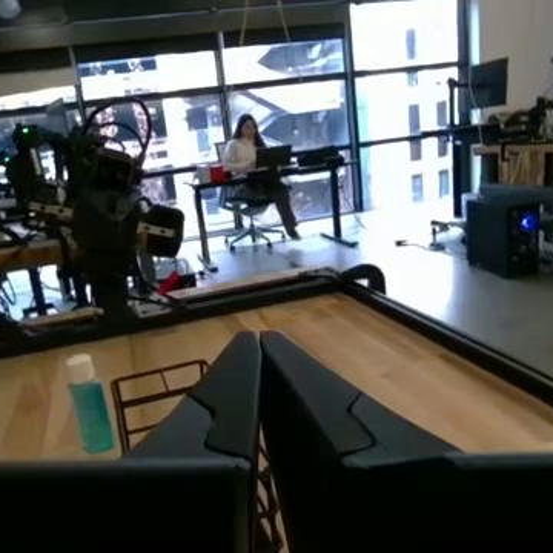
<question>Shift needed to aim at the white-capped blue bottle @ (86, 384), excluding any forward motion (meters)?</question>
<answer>Left by 0.129 m; down by 0.197 m</answer>
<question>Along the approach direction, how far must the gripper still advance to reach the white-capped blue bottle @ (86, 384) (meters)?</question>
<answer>0.288 m</answer>
